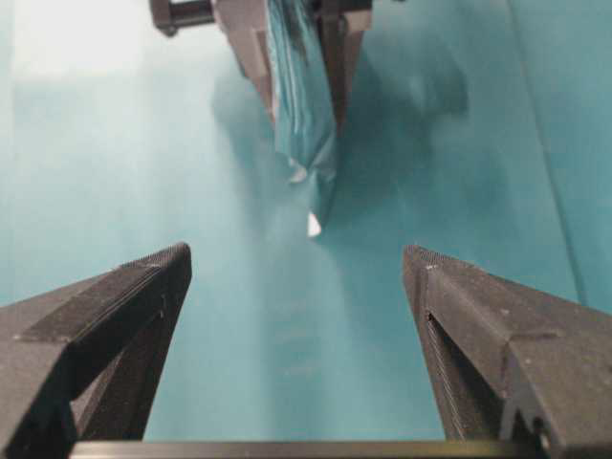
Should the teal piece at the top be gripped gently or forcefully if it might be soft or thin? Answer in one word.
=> Gently
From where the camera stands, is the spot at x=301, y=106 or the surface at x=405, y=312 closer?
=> That's the spot at x=301, y=106.
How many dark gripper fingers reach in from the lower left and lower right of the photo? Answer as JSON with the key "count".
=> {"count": 2}
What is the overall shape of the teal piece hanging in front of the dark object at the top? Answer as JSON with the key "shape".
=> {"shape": "long narrow strip"}
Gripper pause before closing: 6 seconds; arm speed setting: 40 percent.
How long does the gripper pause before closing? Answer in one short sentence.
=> The gripper pauses for 6 seconds before closing.
